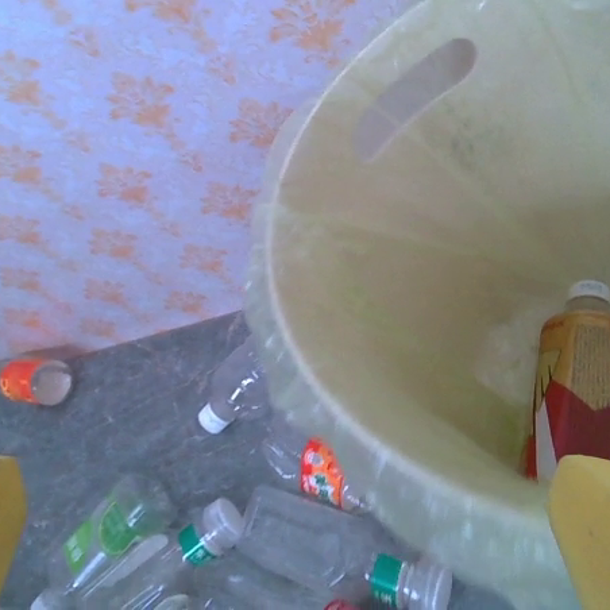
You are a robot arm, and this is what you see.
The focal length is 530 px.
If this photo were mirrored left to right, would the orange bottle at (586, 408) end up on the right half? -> No.
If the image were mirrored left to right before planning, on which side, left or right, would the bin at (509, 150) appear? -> Left.
